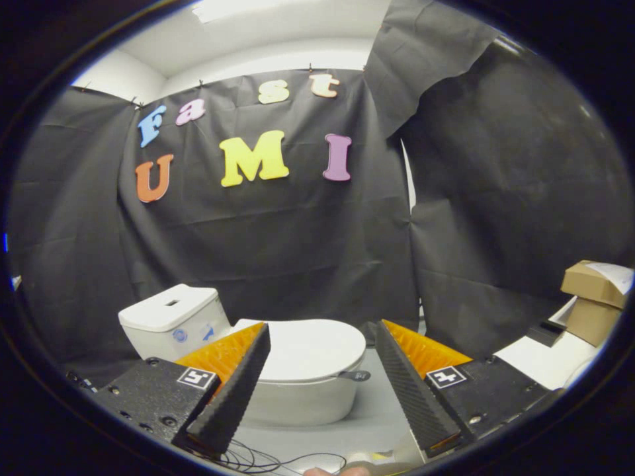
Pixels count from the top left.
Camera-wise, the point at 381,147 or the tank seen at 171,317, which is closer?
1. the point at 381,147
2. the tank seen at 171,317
2. the tank seen at 171,317
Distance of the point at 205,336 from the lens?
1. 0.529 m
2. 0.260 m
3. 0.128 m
1. 0.529 m
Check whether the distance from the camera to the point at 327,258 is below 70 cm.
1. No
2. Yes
1. No
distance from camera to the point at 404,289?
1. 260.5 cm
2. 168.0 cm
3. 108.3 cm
3. 108.3 cm
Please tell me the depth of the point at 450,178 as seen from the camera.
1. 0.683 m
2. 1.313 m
1. 0.683 m
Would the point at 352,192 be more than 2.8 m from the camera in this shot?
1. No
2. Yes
1. No
